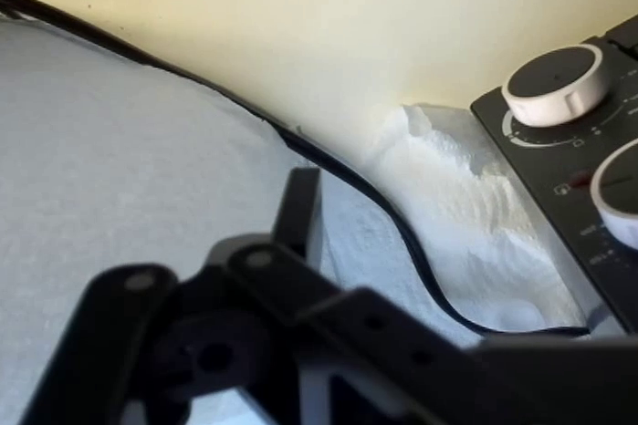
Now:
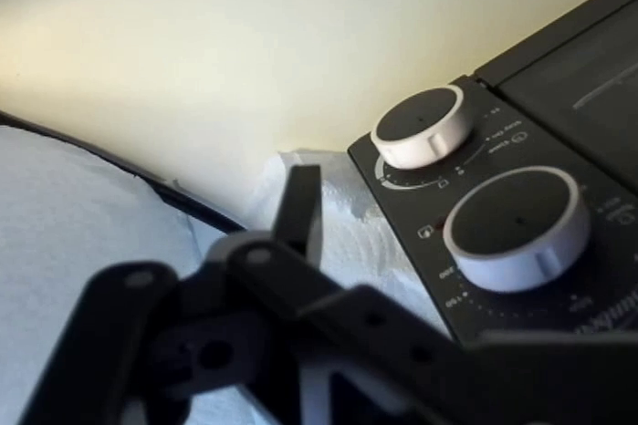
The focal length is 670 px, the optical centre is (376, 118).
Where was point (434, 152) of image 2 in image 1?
[570, 111]
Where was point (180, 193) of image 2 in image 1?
[302, 139]
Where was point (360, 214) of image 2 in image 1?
[477, 171]
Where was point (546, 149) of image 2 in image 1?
out of view
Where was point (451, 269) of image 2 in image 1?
[594, 227]
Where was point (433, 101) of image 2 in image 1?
[567, 60]
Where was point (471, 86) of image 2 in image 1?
[605, 46]
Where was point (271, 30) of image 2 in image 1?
out of view
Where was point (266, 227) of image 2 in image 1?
[383, 178]
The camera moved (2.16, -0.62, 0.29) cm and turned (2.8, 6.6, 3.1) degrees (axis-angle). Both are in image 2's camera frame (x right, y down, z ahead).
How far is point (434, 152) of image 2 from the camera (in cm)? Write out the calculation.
Match in image 1: (570, 111)
Lens distortion: small
Corrected for the turn = (570, 111) rotated by (-2.8, -6.6, -3.1) degrees = (489, 135)
Shift in x = 489 − 434 = 55 px
Pixels from centre = 489 − 376 = 113 px
Depth = (focal length × move right − pixels from centre × move ahead) ÷ shift = (670 × 2.16 − 113 × 0.29) ÷ 55 = (1447.2 − 32.77) ÷ 55 = 1414.43 ÷ 55 = 25.7 cm
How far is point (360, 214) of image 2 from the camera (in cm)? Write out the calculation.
Match in image 1: (477, 171)
Lens distortion: small
Corrected for the turn = (477, 171) rotated by (-2.8, -6.6, -3.1) degrees = (403, 200)
Shift in x = 403 − 360 = 43 px
Pixels from centre = 403 − 376 = 27 px
Depth = (focal length × move right − pixels from centre × move ahead) ÷ shift = (670 × 2.16 − 27 × 0.29) ÷ 43 = (1447.2 − 7.83) ÷ 43 = 1439.37 ÷ 43 = 33.5 cm
